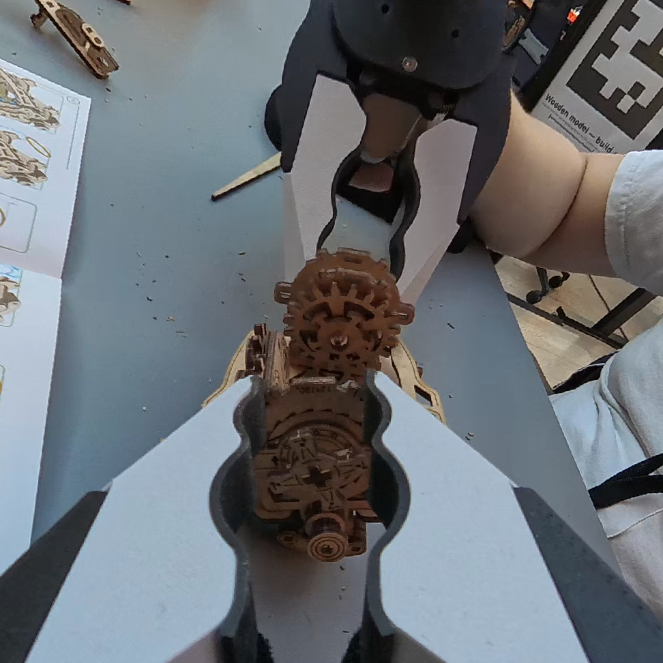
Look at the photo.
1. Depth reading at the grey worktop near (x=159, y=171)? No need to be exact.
31 centimeters
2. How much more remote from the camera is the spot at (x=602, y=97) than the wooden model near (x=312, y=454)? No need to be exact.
78 centimeters
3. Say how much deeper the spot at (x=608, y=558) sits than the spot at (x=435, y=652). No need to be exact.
22 centimeters
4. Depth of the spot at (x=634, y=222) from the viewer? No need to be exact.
46 centimeters
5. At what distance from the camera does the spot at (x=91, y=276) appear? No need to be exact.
23 centimeters
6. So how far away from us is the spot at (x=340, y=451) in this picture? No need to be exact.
15 centimeters
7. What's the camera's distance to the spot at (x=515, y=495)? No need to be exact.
9 centimeters
